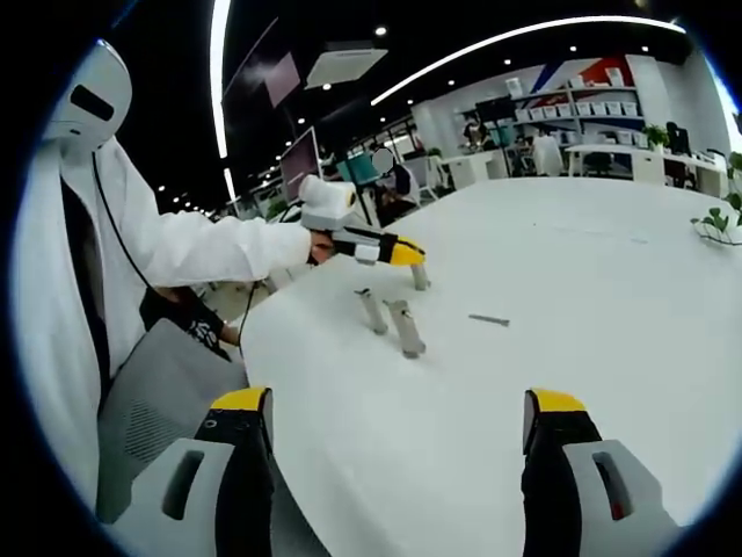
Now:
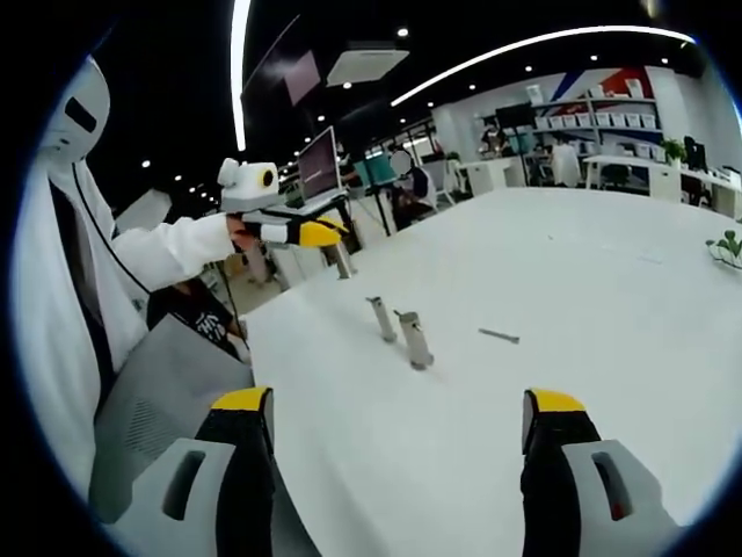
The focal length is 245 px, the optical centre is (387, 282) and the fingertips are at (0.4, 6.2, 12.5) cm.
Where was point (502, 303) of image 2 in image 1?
[491, 289]
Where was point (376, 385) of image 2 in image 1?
[369, 376]
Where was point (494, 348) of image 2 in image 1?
[485, 333]
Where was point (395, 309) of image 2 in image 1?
[384, 299]
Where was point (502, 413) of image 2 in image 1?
[498, 398]
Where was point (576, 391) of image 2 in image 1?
[572, 382]
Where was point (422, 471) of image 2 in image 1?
[422, 460]
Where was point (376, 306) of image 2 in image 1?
[365, 298]
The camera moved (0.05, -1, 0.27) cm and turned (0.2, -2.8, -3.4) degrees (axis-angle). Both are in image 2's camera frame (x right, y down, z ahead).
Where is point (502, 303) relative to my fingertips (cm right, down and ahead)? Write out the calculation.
Same point in image 1: (491, 289)
Lens distortion: small
With the camera's turn undone = (491, 289) rotated by (-0.2, 2.8, 3.4) degrees = (505, 297)
Parallax in y = 297 − 303 = -6 px, too small to triangulate
Depth ≈ 31.0 cm
Right of the camera ≈ 15.8 cm
Down from the camera ≈ 2.8 cm
From the fingertips = (right, down, depth) − fingertips = (15.8, 2.8, 31.0) − (0.4, 6.2, 12.5) = (15.4, -3.4, 18.5) cm
Between the fingers? no
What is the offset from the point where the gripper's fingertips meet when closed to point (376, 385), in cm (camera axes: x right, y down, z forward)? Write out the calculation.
Same point in image 1: (369, 376)
Lens distortion: small
With the camera's turn undone = (369, 376) rotated by (-0.2, 2.8, 3.4) degrees = (375, 376)
Parallax in y = 376 − 385 = -9 px, too small to triangulate
Depth ≈ 25.3 cm
Right of the camera ≈ -1.3 cm
Down from the camera ≈ 11.3 cm
From the fingertips = (right, down, depth) − fingertips = (-1.3, 11.3, 25.3) − (0.4, 6.2, 12.5) = (-1.7, 5.1, 12.8) cm
Between the fingers? no
